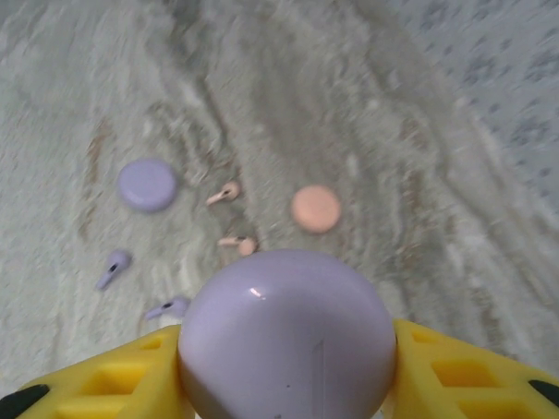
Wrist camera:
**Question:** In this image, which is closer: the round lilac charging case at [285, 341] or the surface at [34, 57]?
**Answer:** round lilac charging case at [285, 341]

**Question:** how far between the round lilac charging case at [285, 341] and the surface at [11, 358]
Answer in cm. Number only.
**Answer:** 26.5

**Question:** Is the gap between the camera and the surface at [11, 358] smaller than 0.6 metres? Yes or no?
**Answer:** yes

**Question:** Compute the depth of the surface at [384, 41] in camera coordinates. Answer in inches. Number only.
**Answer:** 21.4

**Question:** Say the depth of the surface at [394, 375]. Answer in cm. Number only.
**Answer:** 6.9

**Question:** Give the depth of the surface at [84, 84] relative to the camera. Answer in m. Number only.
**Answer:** 0.354

